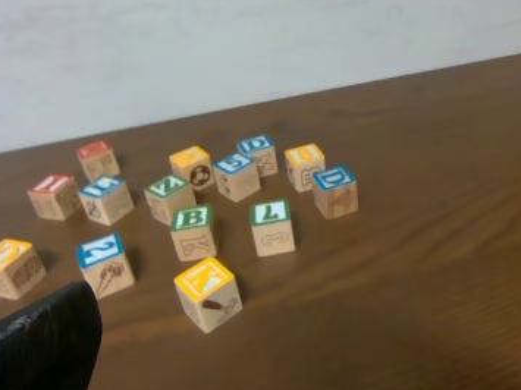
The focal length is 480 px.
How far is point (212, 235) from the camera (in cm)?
36.2
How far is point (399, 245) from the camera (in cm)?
36.5
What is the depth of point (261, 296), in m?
0.331
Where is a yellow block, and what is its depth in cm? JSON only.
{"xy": [209, 274], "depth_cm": 31.0}
